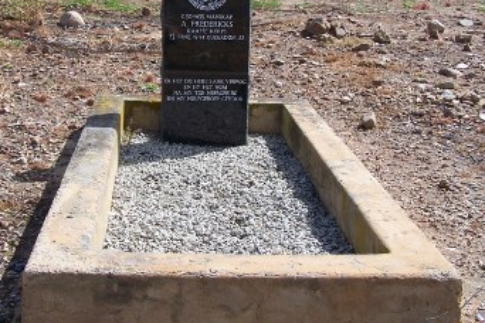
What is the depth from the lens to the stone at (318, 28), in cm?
1106.2
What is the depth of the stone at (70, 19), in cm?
1169.1
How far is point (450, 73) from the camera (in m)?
8.930
